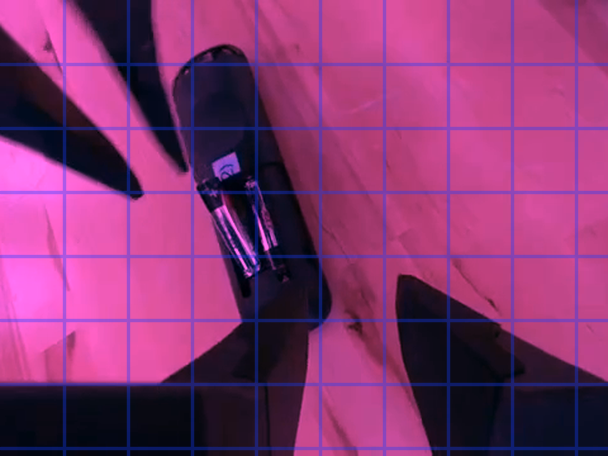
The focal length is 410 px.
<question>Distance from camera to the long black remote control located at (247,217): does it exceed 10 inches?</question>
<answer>no</answer>
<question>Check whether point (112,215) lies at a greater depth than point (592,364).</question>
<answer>yes</answer>
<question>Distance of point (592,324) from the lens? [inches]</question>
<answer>5.3</answer>
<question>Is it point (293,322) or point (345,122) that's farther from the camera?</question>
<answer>point (345,122)</answer>
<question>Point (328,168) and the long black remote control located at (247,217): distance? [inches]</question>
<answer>1.7</answer>
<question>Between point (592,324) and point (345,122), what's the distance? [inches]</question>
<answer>4.8</answer>
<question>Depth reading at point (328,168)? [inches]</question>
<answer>7.1</answer>
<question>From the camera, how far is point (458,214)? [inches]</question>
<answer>6.2</answer>
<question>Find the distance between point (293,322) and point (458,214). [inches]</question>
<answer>4.1</answer>
